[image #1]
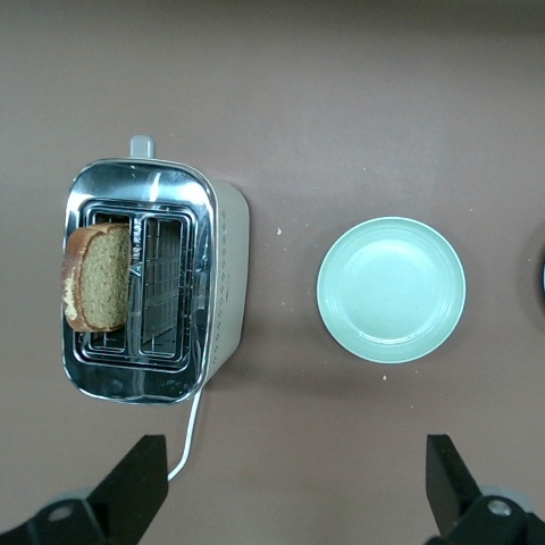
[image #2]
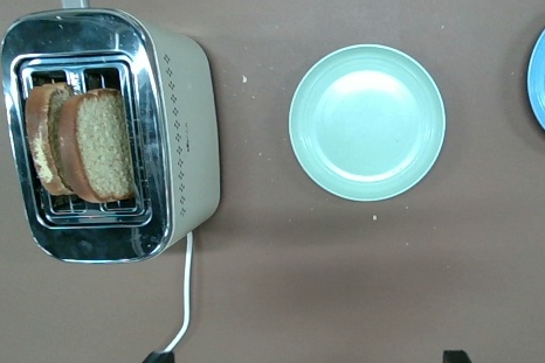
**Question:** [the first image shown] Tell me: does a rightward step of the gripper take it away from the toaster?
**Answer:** Yep.

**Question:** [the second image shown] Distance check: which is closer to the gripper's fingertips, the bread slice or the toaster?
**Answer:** The bread slice.

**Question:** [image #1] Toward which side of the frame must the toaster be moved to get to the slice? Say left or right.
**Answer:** Left.

